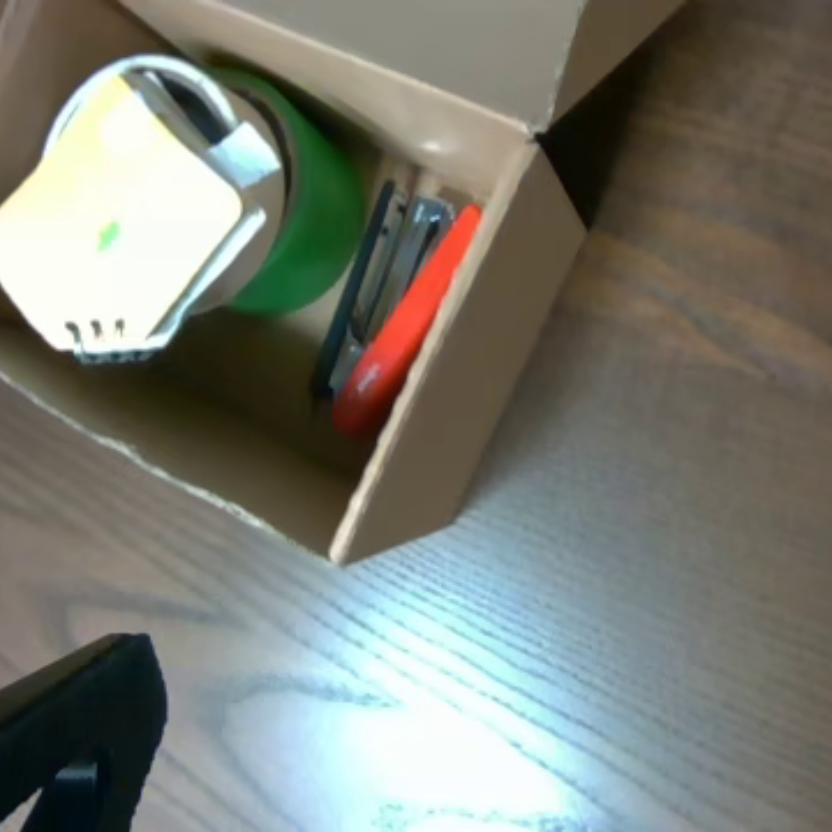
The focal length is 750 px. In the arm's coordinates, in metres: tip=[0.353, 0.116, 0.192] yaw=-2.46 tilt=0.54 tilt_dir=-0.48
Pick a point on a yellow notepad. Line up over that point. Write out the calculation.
Yellow notepad: pixel (98, 239)
Spot straight below the gripper: (635, 534)
Offset right in the picture ≈ -0.151 m
Offset up in the picture ≈ 0.095 m
Picture right, in the arm's axes = (cos(yaw), sin(yaw)) = (cos(-2.46), sin(-2.46)) = (-0.777, -0.630)
Picture up, in the arm's axes = (-sin(yaw), cos(yaw)) = (0.630, -0.777)
Move = offset right × picture right + offset up × picture up = -0.151 × (-0.777, -0.630) + 0.095 × (0.630, -0.777) = (0.177, 0.021) m
Goal = tip + move = (0.353, 0.116) + (0.177, 0.021) = (0.530, 0.137) m
Length of the move = √(0.177² + 0.021²) = 0.178 m
Already lined up (within 0.02 m)? 0.178 ≥ 0.02, so no
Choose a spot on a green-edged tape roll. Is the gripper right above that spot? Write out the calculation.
Green-edged tape roll: pixel (315, 246)
Spot straight below the gripper: (635, 534)
Offset right in the picture ≈ -0.117 m
Offset up in the picture ≈ 0.111 m
Picture right, in the arm's axes = (cos(yaw), sin(yaw)) = (cos(-2.46), sin(-2.46)) = (-0.777, -0.630)
Picture up, in the arm's axes = (-sin(yaw), cos(yaw)) = (0.630, -0.777)
Move = offset right × picture right + offset up × picture up = -0.117 × (-0.777, -0.630) + 0.111 × (0.630, -0.777) = (0.161, -0.013) m
Goal = tip + move = (0.353, 0.116) + (0.161, -0.013) = (0.514, 0.103) m
Length of the move = √(0.161² + (-0.013)²) = 0.162 m
Lined up (within 0.02 m)? 0.162 ≥ 0.02, so no
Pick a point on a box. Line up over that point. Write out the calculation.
Box: pixel (437, 77)
Spot straight below the gripper: (635, 534)
Offset right in the picture ≈ -0.045 m
Offset up in the picture ≈ 0.135 m
Picture right, in the arm's axes = (cos(yaw), sin(yaw)) = (cos(-2.46), sin(-2.46)) = (-0.777, -0.630)
Picture up, in the arm's axes = (-sin(yaw), cos(yaw)) = (0.630, -0.777)
Move = offset right × picture right + offset up × picture up = -0.045 × (-0.777, -0.630) + 0.135 × (0.630, -0.777) = (0.120, -0.077) m
Goal = tip + move = (0.353, 0.116) + (0.120, -0.077) = (0.473, 0.039) m
Length of the move = √(0.120² + (-0.077)²) = 0.143 m
Already lined up (within 0.02 m)? 0.143 ≥ 0.02, so no
